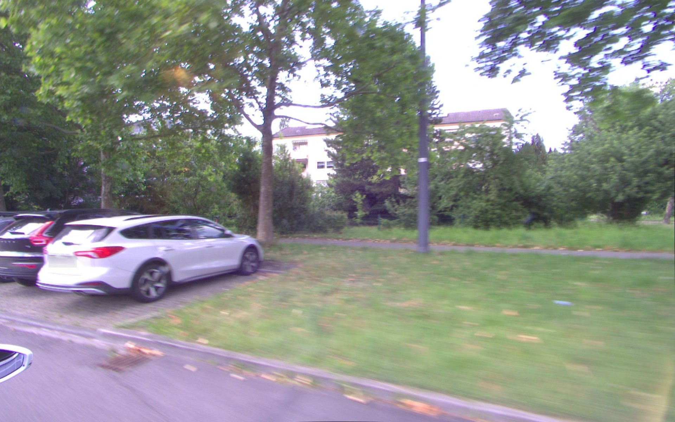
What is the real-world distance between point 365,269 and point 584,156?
17.8 m

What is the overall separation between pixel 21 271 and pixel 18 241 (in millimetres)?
558

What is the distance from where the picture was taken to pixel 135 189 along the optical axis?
3476cm

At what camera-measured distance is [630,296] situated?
206 inches

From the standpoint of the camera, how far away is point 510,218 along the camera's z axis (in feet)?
63.8

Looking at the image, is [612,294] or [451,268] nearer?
[612,294]

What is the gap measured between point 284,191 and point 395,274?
502 inches

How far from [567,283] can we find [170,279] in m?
7.23

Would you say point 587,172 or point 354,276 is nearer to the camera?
point 354,276

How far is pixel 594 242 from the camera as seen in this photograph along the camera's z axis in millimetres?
13152

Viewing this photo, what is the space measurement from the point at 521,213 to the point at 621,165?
4927mm

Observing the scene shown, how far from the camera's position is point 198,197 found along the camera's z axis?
26429mm

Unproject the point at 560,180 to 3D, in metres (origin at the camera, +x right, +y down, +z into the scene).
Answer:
(13.74, -2.16, 21.31)

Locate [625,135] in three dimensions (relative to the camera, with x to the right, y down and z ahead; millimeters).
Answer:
(15041, -4113, 18046)

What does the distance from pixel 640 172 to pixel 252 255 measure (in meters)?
19.8

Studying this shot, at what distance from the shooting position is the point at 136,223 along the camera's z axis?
6.06m

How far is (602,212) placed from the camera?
21.0m

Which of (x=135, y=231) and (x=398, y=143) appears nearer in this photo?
(x=135, y=231)

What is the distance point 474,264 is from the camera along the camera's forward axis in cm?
872

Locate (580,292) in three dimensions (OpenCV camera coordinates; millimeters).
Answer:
(3886, 1147, 5517)

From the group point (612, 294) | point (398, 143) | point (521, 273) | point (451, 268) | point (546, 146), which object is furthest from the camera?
point (546, 146)

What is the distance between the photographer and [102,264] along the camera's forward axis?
540 cm

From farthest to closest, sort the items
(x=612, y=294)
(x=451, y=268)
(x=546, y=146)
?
(x=546, y=146) > (x=451, y=268) > (x=612, y=294)
